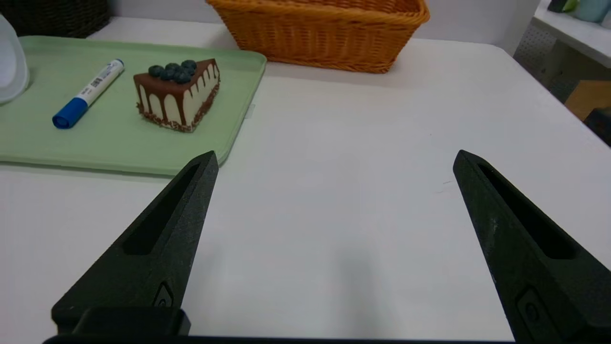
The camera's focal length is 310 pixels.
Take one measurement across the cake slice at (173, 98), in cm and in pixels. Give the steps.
Real size ≈ 8.4 cm
Edge pixels: (138, 104), (217, 91)
Size in pixels = √((217 − 138)² + (104 − 91)²) = 80 px
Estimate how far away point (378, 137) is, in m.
0.330
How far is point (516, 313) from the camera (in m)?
0.079
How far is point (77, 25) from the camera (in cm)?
47.9
